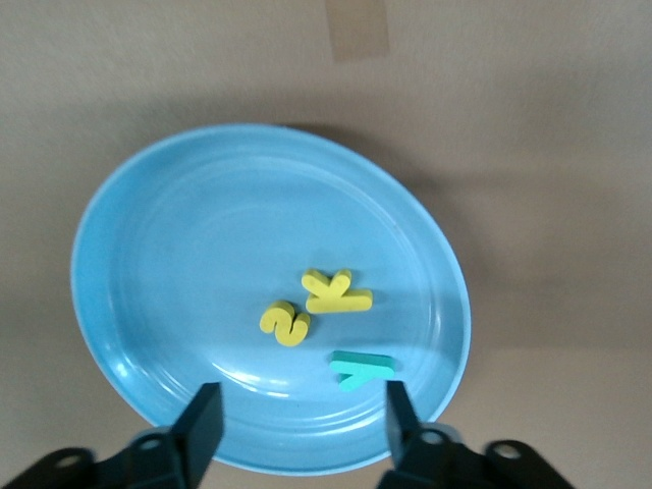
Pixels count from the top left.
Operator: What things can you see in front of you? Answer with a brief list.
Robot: blue plate, two yellow letter-shaped pieces, one teal letter-shaped piece
Operator: Judging by depth only, is the blue plate at <162, 255> nearer to the viewer than the spot at pixel <606, 211>? Return a boolean.
Robot: false
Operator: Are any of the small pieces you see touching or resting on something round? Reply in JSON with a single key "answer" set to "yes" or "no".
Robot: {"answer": "yes"}
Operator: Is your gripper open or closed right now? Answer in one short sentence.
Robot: My gripper is open.
